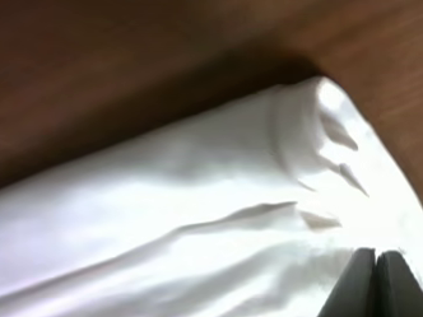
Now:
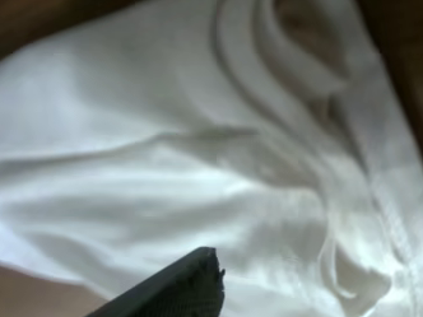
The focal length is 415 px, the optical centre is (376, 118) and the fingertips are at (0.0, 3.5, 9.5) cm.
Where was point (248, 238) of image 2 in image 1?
[279, 282]
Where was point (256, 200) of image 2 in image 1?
[280, 251]
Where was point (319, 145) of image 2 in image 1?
[344, 193]
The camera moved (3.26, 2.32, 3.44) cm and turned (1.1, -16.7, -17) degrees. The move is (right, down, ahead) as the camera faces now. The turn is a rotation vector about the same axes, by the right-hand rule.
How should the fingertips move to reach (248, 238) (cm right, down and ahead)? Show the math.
Match in image 1: (279, 282)
Lens distortion: small
Without the rotation = (279, 282) rotated by (-1.1, 16.7, 17) degrees = (357, 267)
Shift in x = 357 - 248 = 109 px
Pixels from centre = 357 - 376 = -19 px
Depth = (focal length * move right - pixels from centre * move ahead) / shift = (415 * 3.26 - (-19) * 3.44) / 109 = (1352.9 - (-65.36)) / 109 = 1418.26 / 109 = 13.0 cm
Right of the camera = (x - centre x) * depth / focal length = (248 - 376) * 13.0 / 415 = -4.0 cm
Down from the camera = (y - centre y) * depth / focal length = (238 - 118) * 13.0 / 415 = 3.8 cm
Offset = (right, down, depth) - fingertips = (-4.0, 3.8, 13.0) - (0.0, 3.5, 9.5) = (-4.0, 0.3, 3.5) cm
Would closing now pinch that exact spot? no
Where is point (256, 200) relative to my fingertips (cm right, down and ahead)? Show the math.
Match in image 1: (280, 251)
Lens distortion: small
Without the rotation = (280, 251) rotated by (-1.1, 16.7, 17) degrees = (366, 239)
Shift in x = 366 - 256 = 110 px
Pixels from centre = 366 - 376 = -10 px
Depth = (focal length * move right - pixels from centre * move ahead) / shift = (415 * 3.26 - (-10) * 3.44) / 110 = (1352.9 - (-34.4)) / 110 = 1387.3 / 110 = 12.6 cm
Right of the camera = (x - centre x) * depth / focal length = (256 - 376) * 12.6 / 415 = -3.6 cm
Down from the camera = (y - centre y) * depth / focal length = (200 - 118) * 12.6 / 415 = 2.5 cm
Offset = (right, down, depth) - fingertips = (-3.6, 2.5, 12.6) - (0.0, 3.5, 9.5) = (-3.6, -1.0, 3.1) cm
Would closing now pinch that exact spot? no
